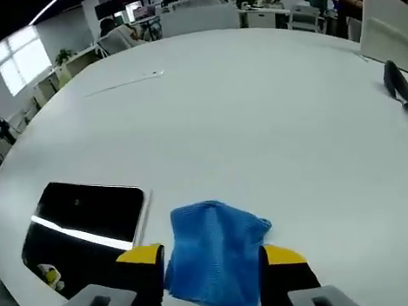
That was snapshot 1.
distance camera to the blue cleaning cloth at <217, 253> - 11.9 centimetres.
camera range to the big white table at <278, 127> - 23.8 centimetres.
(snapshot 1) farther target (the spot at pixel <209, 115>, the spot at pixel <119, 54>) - The spot at pixel <119, 54>.
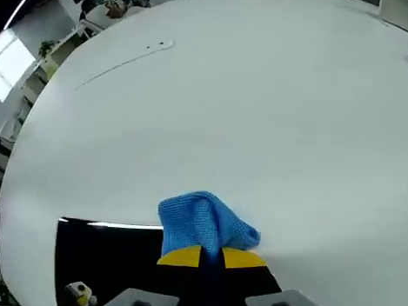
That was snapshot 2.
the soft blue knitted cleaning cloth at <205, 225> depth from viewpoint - 11.0 centimetres.
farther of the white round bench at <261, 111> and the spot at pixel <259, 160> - The white round bench at <261, 111>.
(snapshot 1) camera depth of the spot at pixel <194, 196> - 18.6 centimetres.
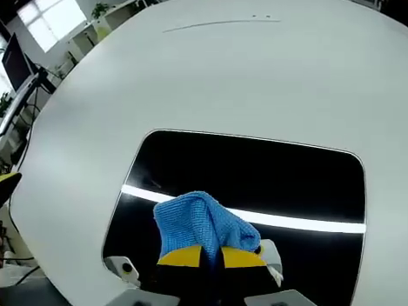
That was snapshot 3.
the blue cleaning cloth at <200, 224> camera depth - 11.2 centimetres.
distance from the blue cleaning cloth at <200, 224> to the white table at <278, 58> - 25.0 centimetres.
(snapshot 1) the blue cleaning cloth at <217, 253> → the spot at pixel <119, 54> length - 108.5 centimetres.
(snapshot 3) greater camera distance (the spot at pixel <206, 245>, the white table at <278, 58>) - The white table at <278, 58>.
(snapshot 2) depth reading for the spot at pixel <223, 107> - 20.1 centimetres.
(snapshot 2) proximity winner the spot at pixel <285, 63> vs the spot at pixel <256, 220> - The spot at pixel <256, 220>.
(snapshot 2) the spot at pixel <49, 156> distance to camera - 26.5 centimetres.
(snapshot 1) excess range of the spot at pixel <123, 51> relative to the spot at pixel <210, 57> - 41.0 centimetres.
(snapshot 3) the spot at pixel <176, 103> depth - 22.6 centimetres.
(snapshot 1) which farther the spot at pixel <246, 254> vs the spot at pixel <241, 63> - The spot at pixel <241, 63>.
